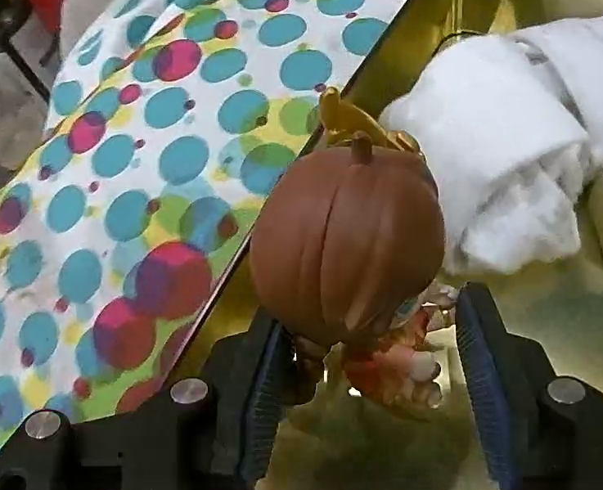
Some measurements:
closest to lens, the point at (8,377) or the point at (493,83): the point at (493,83)
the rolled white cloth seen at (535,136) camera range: 122 mm
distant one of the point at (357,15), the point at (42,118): the point at (42,118)
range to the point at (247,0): 249 mm
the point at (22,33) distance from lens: 353 mm
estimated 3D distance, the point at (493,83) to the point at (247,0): 169 mm
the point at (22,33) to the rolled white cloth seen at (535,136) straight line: 407 mm
